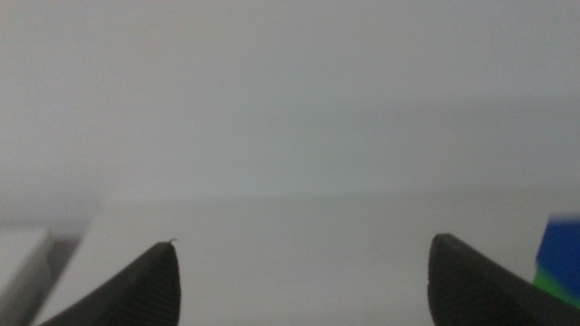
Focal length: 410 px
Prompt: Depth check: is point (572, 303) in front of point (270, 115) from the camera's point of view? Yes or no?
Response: Yes

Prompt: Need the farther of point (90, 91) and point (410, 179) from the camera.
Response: Point (410, 179)

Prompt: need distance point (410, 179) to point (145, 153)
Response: About 42.7 cm

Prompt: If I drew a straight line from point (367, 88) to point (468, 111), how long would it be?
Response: About 17.3 cm

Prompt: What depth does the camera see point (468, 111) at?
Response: About 65.4 cm

